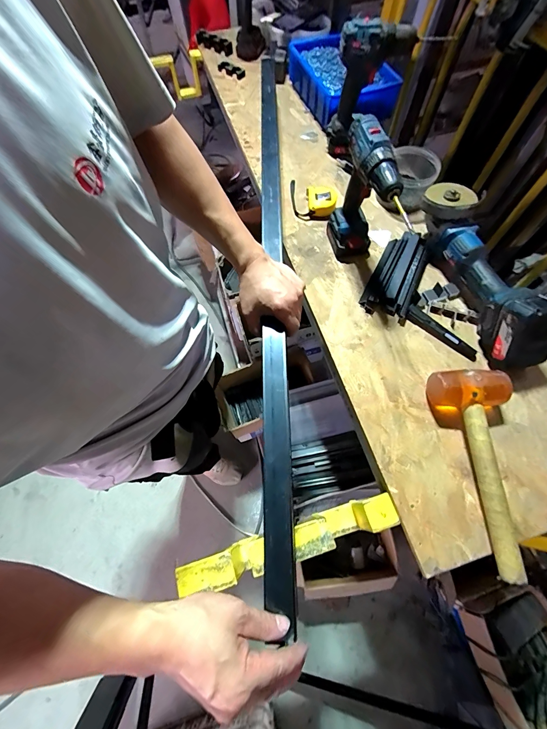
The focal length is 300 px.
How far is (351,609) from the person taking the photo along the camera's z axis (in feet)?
3.731

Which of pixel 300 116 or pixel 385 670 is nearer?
pixel 300 116

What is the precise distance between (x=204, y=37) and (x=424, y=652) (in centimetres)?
231.0

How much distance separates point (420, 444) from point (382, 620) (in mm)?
1068

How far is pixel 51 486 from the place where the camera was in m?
1.319

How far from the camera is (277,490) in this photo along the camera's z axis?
377 millimetres

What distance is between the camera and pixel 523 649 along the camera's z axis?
917mm

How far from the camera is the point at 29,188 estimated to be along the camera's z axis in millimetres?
180

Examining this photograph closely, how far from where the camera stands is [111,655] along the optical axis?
265 millimetres

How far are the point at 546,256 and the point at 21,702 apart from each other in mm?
2172

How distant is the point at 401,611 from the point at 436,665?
7.06 inches

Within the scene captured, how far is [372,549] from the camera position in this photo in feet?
3.548

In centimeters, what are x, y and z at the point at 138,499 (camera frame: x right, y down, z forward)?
(-58.5, 58.7, 130.2)

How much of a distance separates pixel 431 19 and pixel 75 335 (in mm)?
1453

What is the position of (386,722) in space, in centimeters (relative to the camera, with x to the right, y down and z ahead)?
(38.7, 123.4, 103.1)

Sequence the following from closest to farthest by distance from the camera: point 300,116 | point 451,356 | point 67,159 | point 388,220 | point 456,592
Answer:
point 67,159 < point 451,356 < point 388,220 < point 300,116 < point 456,592

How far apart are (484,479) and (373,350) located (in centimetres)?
25.4

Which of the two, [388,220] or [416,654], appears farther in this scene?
[416,654]

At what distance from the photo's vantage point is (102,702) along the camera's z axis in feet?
3.325

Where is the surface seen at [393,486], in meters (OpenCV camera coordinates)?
(0.183, 0.185, 0.456)

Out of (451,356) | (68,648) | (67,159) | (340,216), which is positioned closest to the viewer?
(67,159)

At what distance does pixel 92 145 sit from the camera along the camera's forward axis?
21.7cm

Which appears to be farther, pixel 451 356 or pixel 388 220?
pixel 388 220
